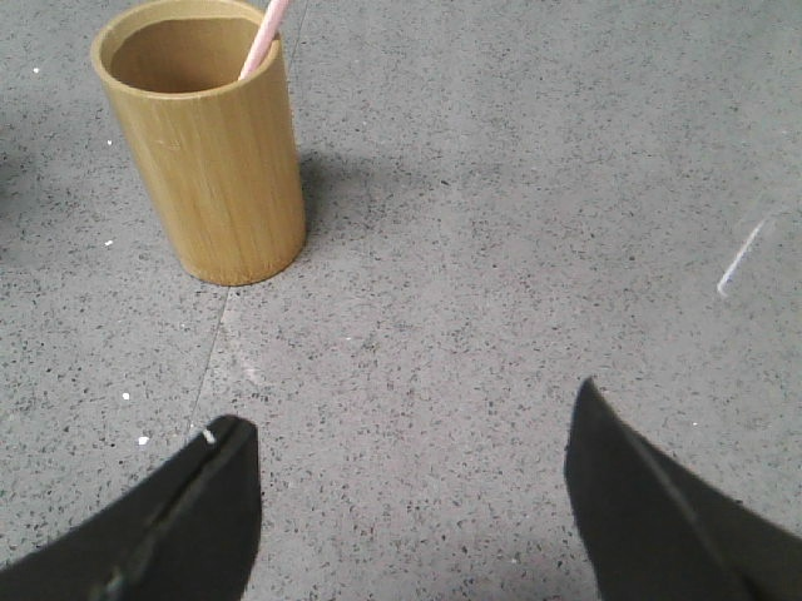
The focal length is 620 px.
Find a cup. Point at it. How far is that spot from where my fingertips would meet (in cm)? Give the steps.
Where the fingertips would meet: pixel (412, 455), depth ≈ 11.7 cm
Cup: pixel (209, 138), depth ≈ 26.9 cm
Ahead = object depth - fingertip depth = 26.9 - 11.7 = 15.2 cm
Right of the fingertips ≈ -8.4 cm
Down from the fingertips ≈ -9.6 cm
Straight-line distance = √(ahead² + right² + down²) = √(15.2² + (-8.4)² + (-9.6)²) = 19.8 cm
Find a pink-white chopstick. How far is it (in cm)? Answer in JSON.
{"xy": [268, 28], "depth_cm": 27.2}
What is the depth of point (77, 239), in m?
0.38
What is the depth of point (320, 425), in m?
0.31
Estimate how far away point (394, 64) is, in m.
0.49
